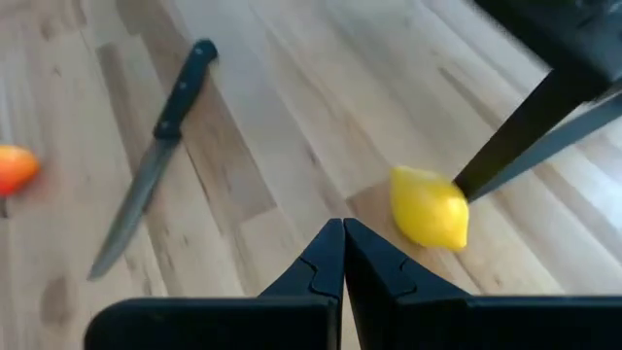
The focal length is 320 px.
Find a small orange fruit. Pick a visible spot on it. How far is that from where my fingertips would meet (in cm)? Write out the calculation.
Where the fingertips would meet: at (348, 229), depth ≈ 10.9 cm
Small orange fruit: at (17, 159), depth ≈ 22.4 cm
Forward = object depth - fingertip depth = 22.4 - 10.9 = 11.5 cm
Right of the fingertips ≈ -22.5 cm
Down from the fingertips ≈ -3.0 cm
Straight-line distance = sqrt(forward^2 + right^2 + down^2) = sqrt(11.5^2 + (-22.5)^2 + (-3.0)^2) = 25.4 cm
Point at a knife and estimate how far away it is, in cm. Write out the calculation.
Pixel: (204, 53)
Edge pixels: (104, 274), (209, 41)
Size in pixels = sqrt((209 - 104)^2 + (274 - 41)^2) = 256 px
Real size ≈ 20.7 cm
Distance from the camera = focal length * real size / size in pixels = 320 * 20.7 / 256 = 25.9 cm
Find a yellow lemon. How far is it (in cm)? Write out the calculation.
Pixel: (429, 200)
Edge pixels: (391, 205), (467, 210)
Size in pixels = sqrt((467 - 391)^2 + (210 - 205)^2) = 76 px
Real size ≈ 4.4 cm
Distance from the camera = focal length * real size / size in pixels = 320 * 4.4 / 76 = 18.5 cm
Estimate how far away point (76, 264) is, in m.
0.210
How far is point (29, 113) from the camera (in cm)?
26.9
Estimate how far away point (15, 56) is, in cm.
29.9
